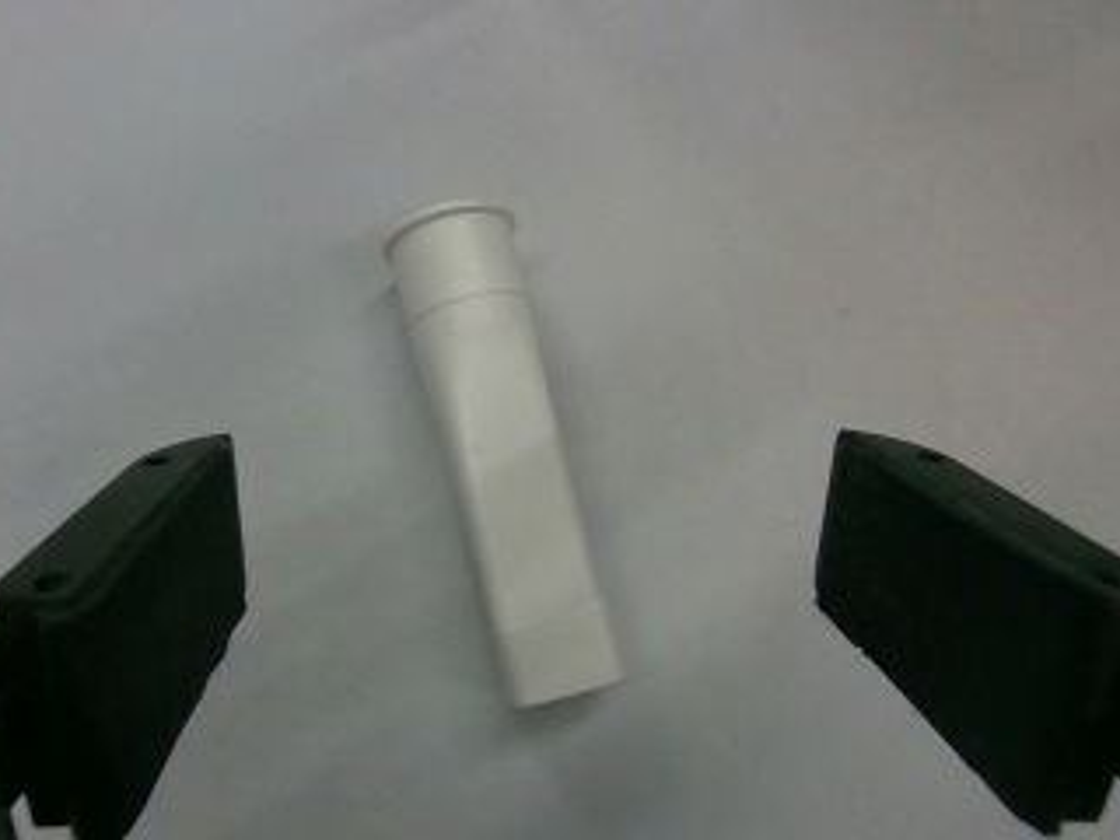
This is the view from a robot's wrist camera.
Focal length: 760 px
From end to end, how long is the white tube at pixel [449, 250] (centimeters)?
It comes to about 8.9 centimeters.
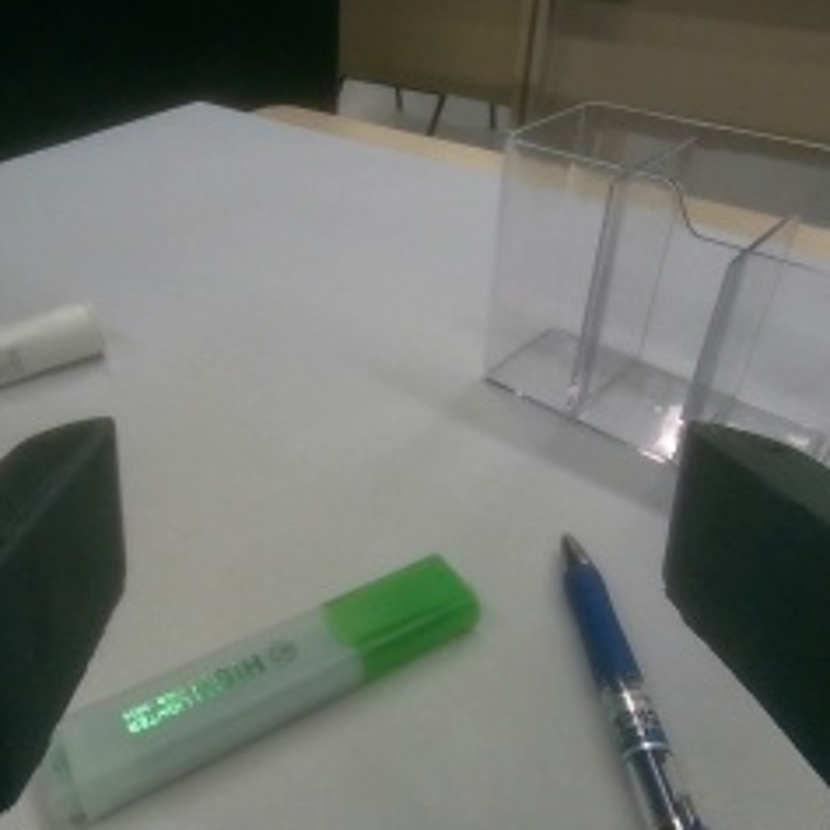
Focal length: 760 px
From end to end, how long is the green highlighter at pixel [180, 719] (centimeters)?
It comes to about 12.0 centimeters.
